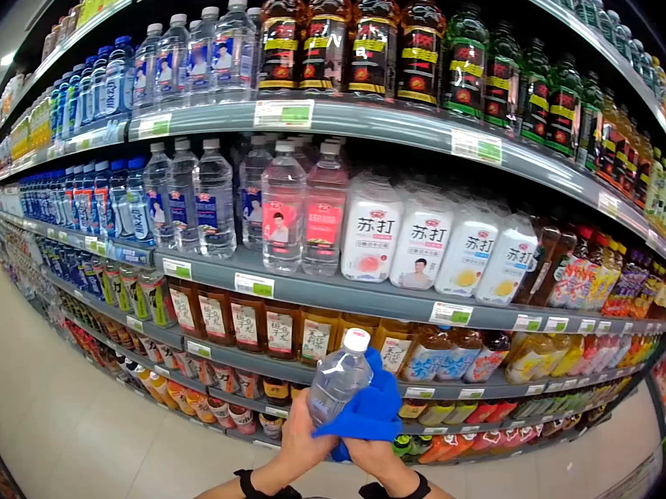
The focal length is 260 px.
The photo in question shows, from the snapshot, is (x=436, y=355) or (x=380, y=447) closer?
(x=380, y=447)

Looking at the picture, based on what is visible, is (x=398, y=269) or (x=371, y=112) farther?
(x=398, y=269)

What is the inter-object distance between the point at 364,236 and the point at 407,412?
61.3 cm

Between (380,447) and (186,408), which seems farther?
(186,408)

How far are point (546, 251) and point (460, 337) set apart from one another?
279mm

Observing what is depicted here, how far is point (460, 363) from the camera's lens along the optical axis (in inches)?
21.89

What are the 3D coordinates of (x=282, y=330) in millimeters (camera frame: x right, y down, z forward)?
(-116, 187, 577)

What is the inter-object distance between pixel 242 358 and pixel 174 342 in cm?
23.1

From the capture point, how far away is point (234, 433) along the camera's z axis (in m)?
0.93

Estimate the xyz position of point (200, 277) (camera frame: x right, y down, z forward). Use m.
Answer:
(-0.271, 0.055, 0.486)

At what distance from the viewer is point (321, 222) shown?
0.43 metres

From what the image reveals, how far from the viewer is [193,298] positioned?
566mm

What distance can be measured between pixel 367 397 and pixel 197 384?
2.707 ft

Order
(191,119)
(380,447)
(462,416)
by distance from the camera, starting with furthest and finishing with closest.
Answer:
(462,416) > (191,119) > (380,447)

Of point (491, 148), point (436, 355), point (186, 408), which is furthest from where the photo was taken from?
point (186, 408)

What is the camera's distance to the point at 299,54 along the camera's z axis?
0.31 meters

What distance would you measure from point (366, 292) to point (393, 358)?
21.0 centimetres

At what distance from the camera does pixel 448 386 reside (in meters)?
0.58

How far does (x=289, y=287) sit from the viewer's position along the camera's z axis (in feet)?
1.52

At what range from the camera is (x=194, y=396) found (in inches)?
33.40

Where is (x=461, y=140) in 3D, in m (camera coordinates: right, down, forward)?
(0.173, -0.147, 0.300)

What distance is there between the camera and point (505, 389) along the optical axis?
577 millimetres

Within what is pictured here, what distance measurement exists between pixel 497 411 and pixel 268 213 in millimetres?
1009
